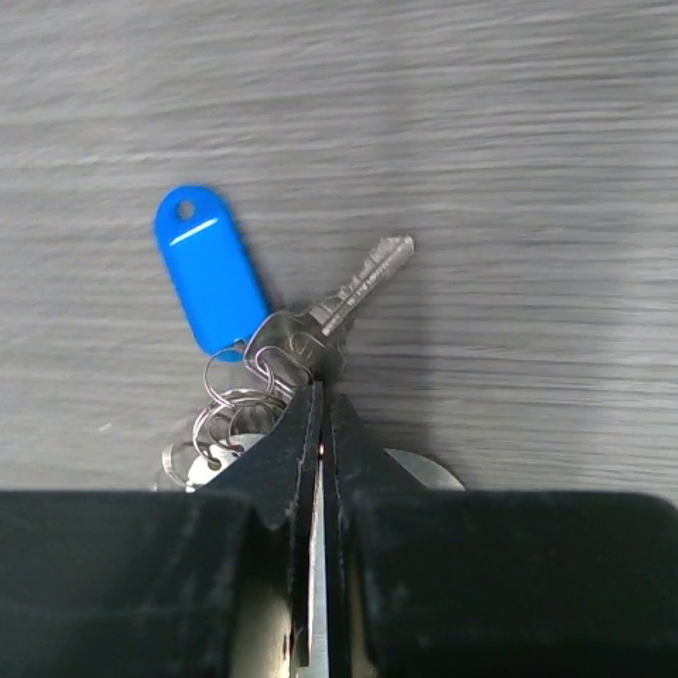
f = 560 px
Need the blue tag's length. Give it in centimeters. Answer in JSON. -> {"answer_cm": 4.4}
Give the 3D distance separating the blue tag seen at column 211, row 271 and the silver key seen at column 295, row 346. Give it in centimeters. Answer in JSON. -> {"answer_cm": 3.0}
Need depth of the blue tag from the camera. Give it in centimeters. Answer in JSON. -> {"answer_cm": 14.6}
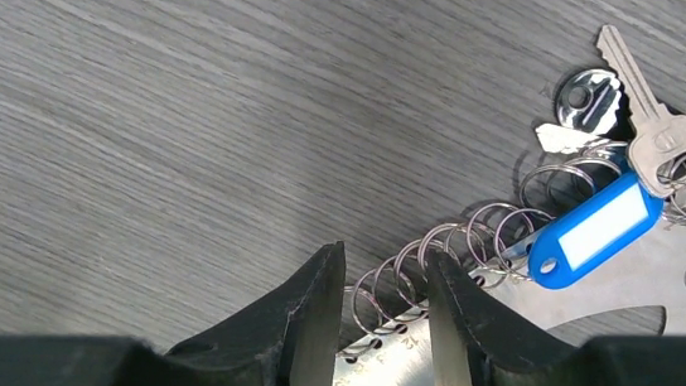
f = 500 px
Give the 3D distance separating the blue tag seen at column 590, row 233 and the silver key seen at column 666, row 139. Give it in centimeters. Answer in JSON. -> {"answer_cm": 3.5}
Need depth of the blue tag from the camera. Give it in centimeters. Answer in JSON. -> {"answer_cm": 14.5}
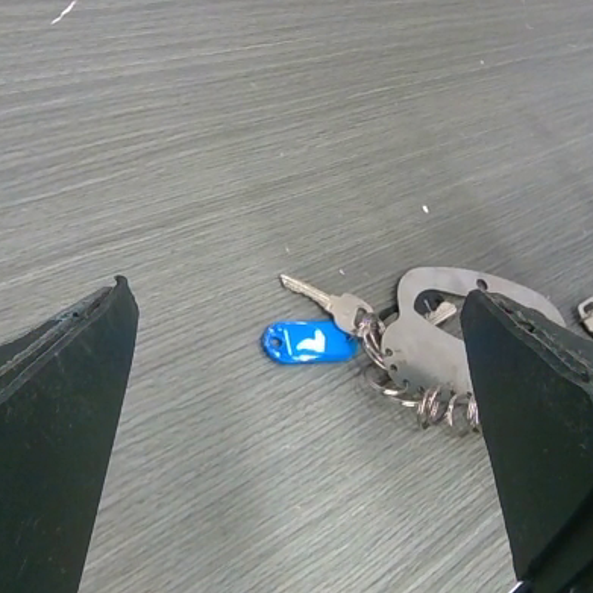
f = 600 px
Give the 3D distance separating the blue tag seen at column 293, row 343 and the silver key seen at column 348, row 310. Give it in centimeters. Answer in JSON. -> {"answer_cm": 4.0}
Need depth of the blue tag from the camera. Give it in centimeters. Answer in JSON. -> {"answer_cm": 28.3}
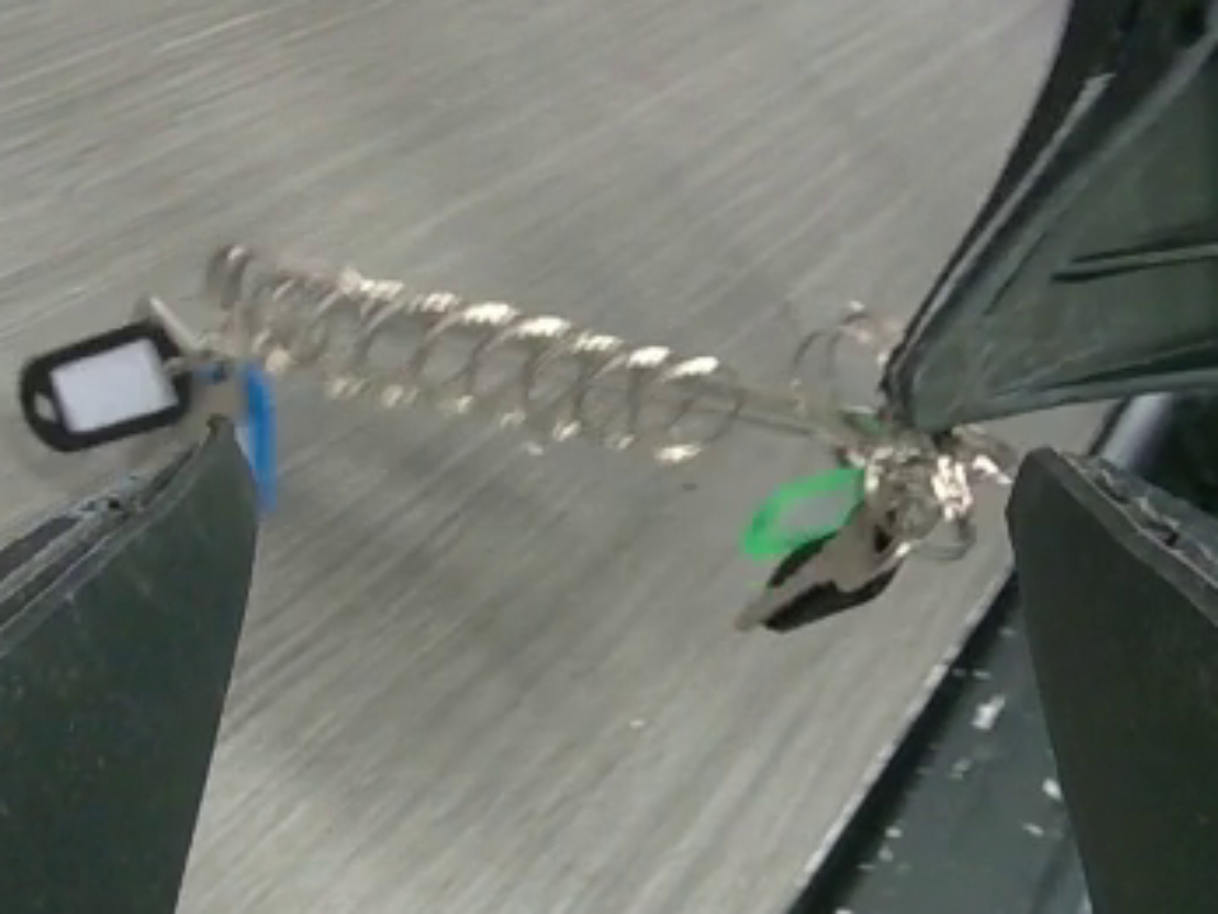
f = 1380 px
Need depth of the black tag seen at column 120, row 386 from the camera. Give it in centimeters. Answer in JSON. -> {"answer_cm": 30.1}
